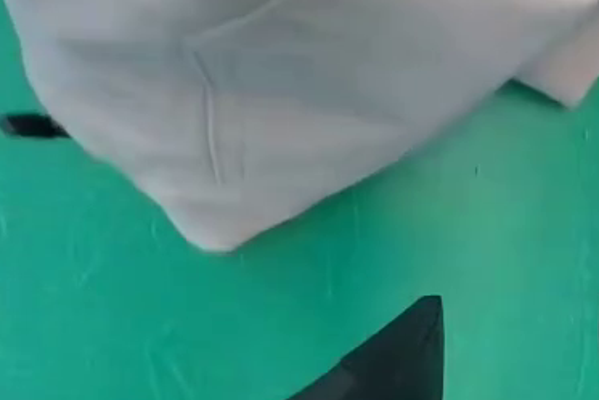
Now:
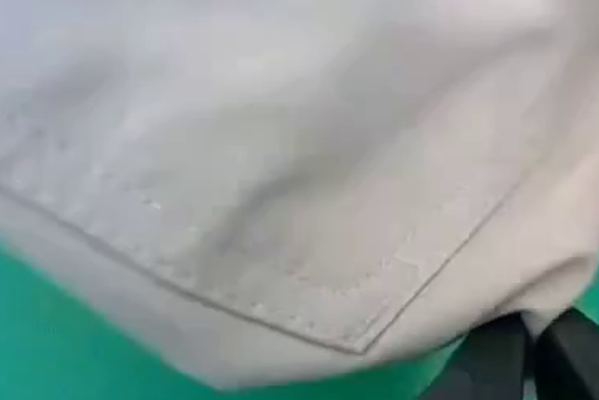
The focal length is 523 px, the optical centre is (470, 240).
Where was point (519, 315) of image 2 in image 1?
on the gripper
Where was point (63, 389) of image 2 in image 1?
[231, 302]
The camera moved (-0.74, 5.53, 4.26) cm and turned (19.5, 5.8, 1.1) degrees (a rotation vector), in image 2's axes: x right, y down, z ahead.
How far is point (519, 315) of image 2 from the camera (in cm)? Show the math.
In image 1: it moves with the camera, so can't triangulate
Depth ≈ 9.2 cm
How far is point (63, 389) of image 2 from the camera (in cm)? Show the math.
In image 1: (231, 302)
Lens distortion: small
Corrected for the turn = (231, 302) rotated by (-19.5, -5.8, -1.1) degrees = (135, 514)
Disparity in y = 514 − 389 = 125 px
Pixels from centre = 514 − 240 = 274 px
Depth = (focal length × move down − pixels from centre × move ahead) / disparity = (523 × 5.53 − 274 × 4.26) / 125 = (2892.19 − 1167.24) / 125 = 1724.95 / 125 = 13.8 cm
